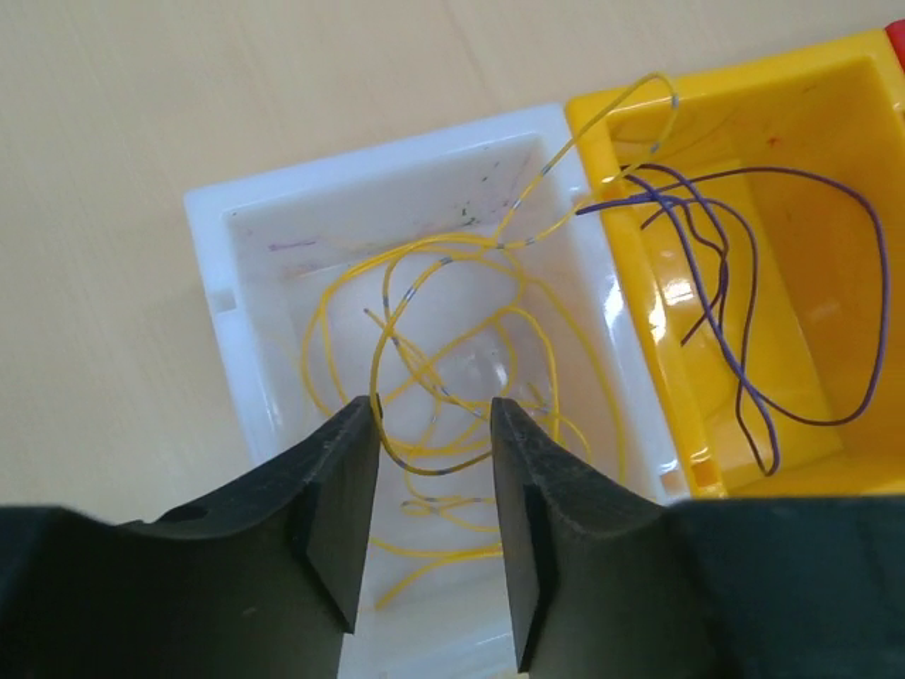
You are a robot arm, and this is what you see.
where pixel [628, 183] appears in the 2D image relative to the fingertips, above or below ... above
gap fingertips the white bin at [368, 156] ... 3.1 inches
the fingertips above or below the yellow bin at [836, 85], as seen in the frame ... below
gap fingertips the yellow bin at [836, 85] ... 7.2 inches
